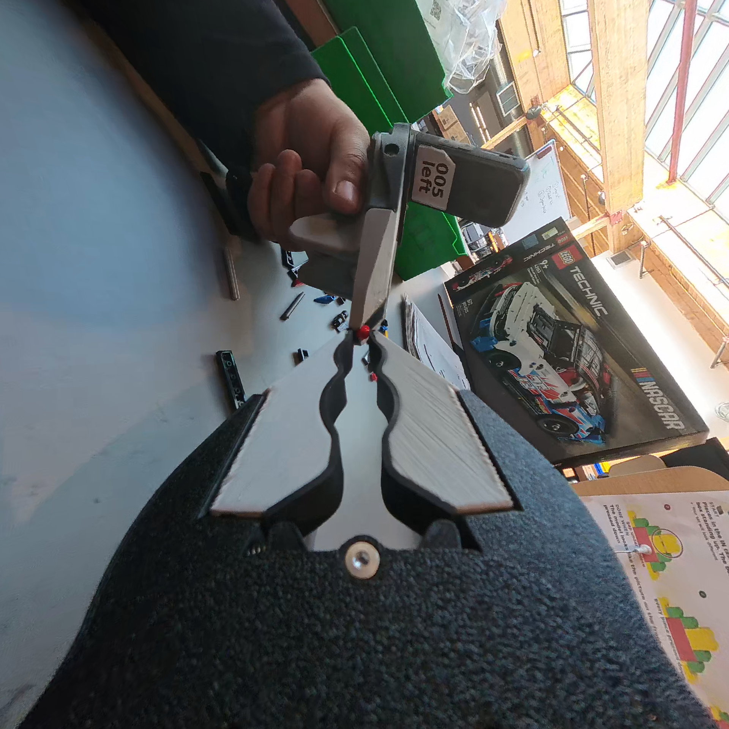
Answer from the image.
Which sits further from the lens, the point at <627, 100> or the printed set box at <572, 355>?
Options: the point at <627, 100> | the printed set box at <572, 355>

the point at <627, 100>

The point at <76, 328> is it farther from camera than the point at <194, 221>?
Options: Yes | No

No

Tell me the distance from the viewpoint to the point at <595, 22>.
Options: 717.0 in | 246.1 in | 420.0 in | 144.2 in

144.2 in

camera to the point at <605, 13> distance pls
Options: 142.0 in | 74.4 in

142.0 in

Figure out whether the point at <326, 265> or the point at <245, 709> is nearer the camera.
Options: the point at <245, 709> | the point at <326, 265>

the point at <245, 709>

